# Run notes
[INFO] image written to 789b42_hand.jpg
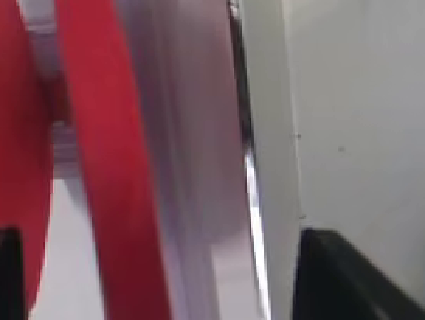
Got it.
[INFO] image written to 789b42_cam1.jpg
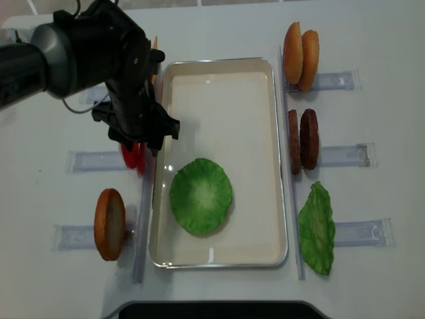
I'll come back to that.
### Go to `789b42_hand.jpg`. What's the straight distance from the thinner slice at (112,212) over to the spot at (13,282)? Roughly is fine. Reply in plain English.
That's roughly 24 mm.

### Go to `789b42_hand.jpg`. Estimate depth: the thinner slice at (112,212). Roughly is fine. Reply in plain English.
It's 97 mm away.

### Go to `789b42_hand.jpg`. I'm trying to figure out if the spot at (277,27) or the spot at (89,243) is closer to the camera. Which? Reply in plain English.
Closer: the spot at (277,27)

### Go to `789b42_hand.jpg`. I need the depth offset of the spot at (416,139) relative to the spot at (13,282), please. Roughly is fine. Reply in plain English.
It's 61 mm farther away.

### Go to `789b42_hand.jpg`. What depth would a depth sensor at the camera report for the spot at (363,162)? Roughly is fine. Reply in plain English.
About 175 mm from the camera.

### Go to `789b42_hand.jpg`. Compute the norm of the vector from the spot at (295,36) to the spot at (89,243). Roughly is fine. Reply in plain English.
Estimated: 73 mm.

